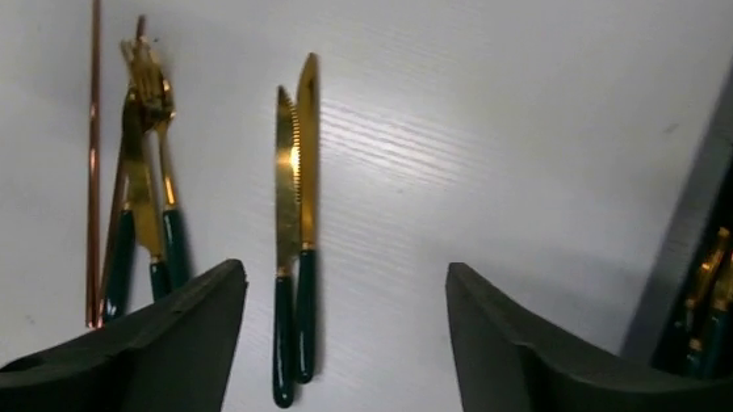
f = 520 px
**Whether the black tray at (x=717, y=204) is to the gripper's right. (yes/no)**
yes

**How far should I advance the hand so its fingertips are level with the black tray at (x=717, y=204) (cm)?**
7.3 cm

